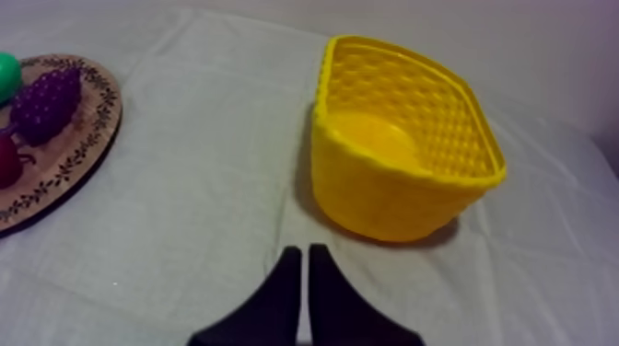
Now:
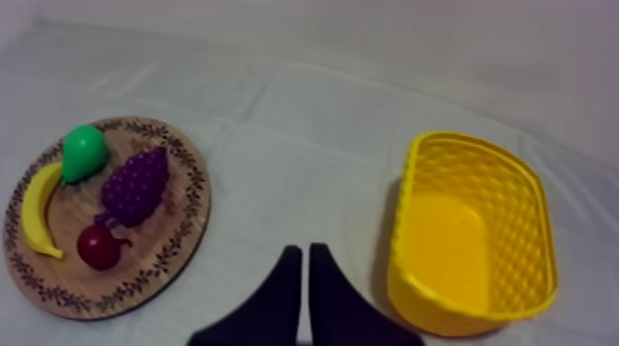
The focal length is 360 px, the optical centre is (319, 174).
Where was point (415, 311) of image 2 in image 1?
[348, 195]
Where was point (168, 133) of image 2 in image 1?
[84, 64]
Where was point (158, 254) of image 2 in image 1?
[62, 165]
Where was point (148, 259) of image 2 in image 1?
[51, 170]
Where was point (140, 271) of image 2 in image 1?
[40, 183]
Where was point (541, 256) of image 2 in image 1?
[480, 148]
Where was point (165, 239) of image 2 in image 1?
[70, 151]
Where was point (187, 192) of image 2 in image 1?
[98, 109]
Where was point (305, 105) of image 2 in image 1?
[222, 44]
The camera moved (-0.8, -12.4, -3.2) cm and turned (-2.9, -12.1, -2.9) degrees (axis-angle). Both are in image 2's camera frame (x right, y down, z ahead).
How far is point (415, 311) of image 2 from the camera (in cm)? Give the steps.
In image 1: (348, 195)
Lens distortion: too large to triangulate
Depth by eye ≈ 31.0 cm
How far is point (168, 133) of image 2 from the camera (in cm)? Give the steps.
In image 1: (84, 64)
Lens distortion: too large to triangulate
Depth by eye ≈ 46.7 cm
